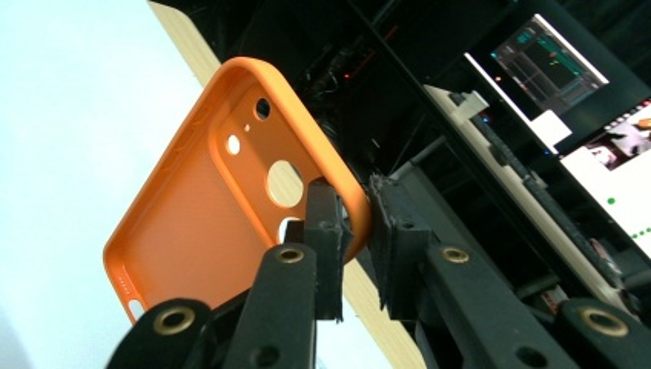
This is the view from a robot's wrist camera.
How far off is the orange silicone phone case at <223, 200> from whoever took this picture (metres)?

0.130 metres

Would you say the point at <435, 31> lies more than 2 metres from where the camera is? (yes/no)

No

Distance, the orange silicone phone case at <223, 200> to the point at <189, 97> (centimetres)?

37.0 centimetres

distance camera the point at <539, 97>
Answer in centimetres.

131.4 centimetres

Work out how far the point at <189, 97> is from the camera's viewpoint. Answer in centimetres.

44.8 centimetres

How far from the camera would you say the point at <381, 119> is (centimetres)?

190.6 centimetres

